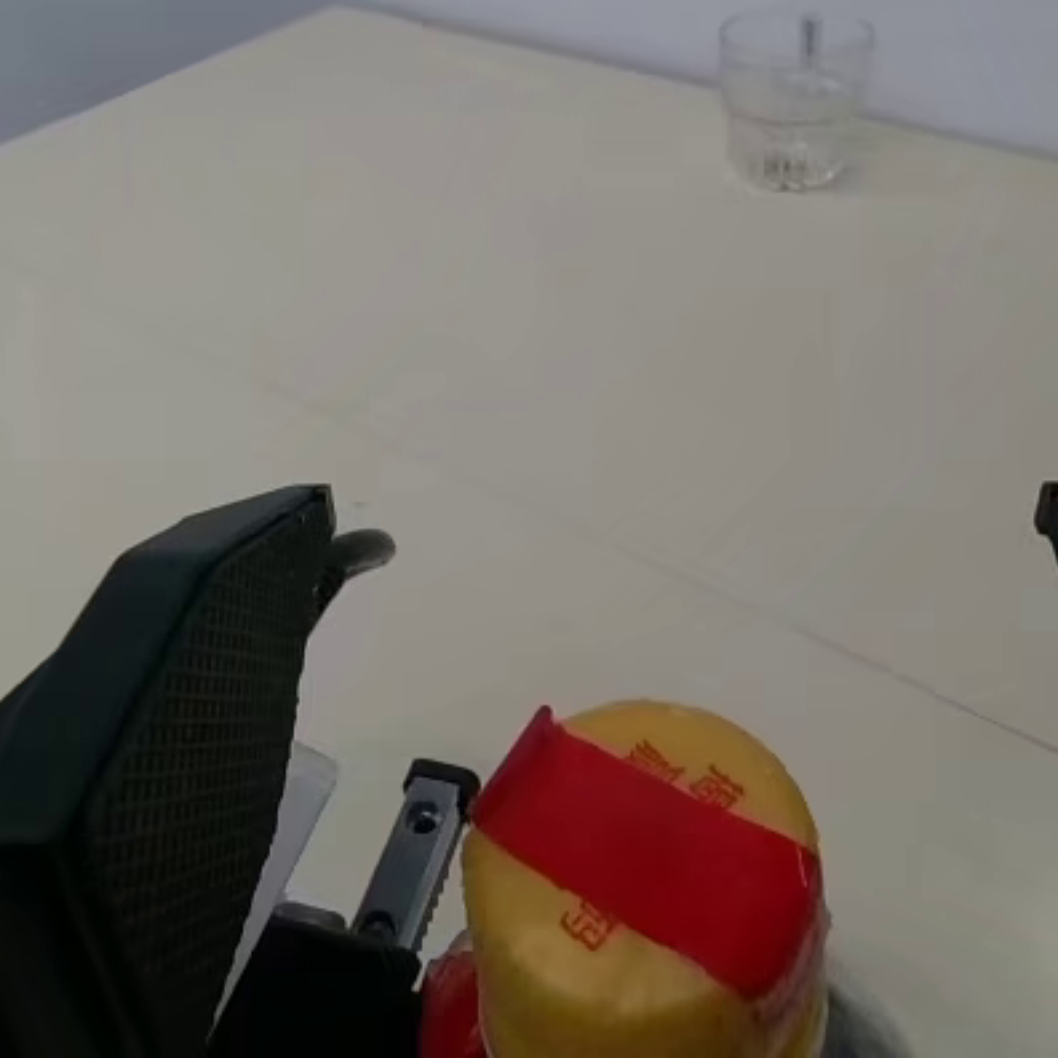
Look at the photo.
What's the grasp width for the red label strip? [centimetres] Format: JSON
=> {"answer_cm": 1.2}
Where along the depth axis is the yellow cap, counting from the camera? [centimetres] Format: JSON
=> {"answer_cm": 8.7}
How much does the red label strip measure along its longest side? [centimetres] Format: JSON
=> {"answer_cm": 3.2}
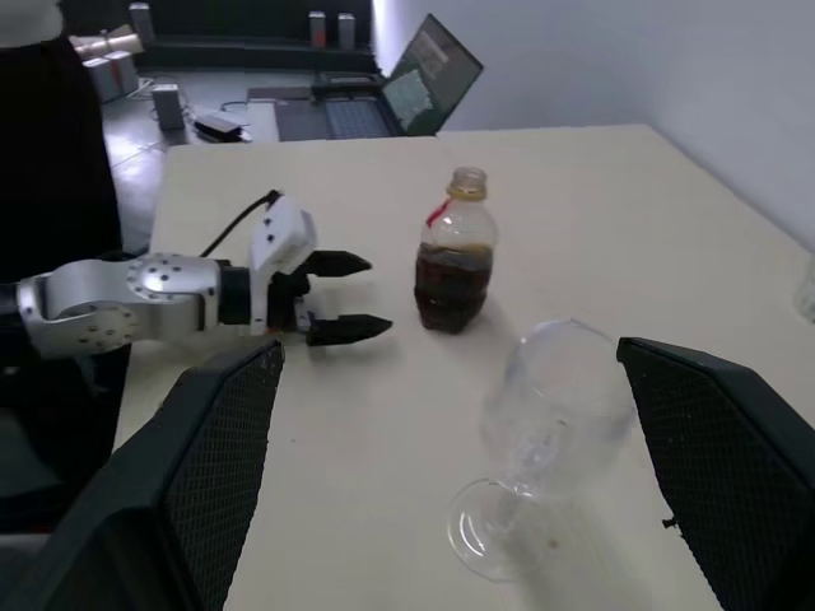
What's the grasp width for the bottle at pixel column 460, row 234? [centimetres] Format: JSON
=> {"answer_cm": 5.9}
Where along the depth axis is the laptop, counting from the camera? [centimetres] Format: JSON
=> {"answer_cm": 101.6}
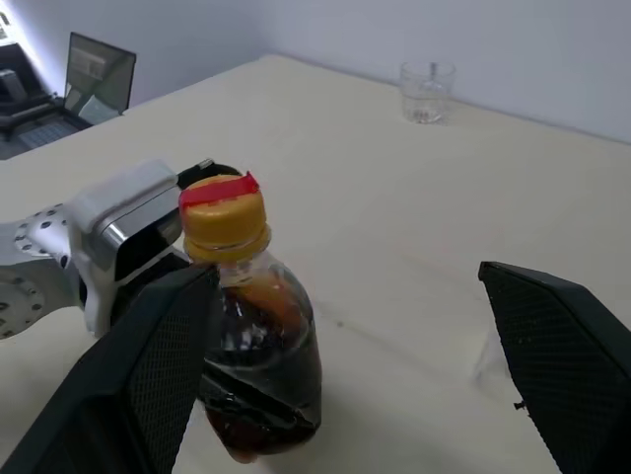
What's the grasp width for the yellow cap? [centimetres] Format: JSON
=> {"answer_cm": 2.9}
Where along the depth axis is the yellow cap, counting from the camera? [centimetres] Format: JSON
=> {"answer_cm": 12.9}
